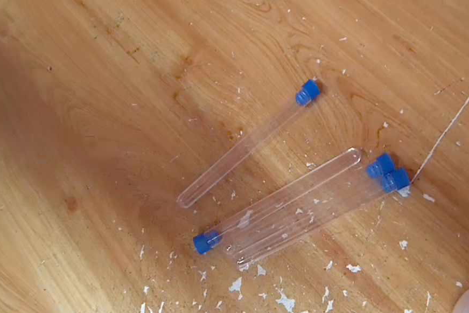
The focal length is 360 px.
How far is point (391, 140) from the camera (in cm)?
32.3
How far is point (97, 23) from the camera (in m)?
0.40
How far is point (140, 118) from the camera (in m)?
0.37
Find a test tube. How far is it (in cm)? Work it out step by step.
Position in the image: (308, 93)
Opposite edges: (178, 205), (317, 85)
Span in pixels = sqrt((317 - 178)**2 + (205 - 85)**2) = 184 px
Actual span ~ 16.3 cm
Depth = focal length * actual span / span in pixels = 360 * 16.3 / 184 = 31.9 cm
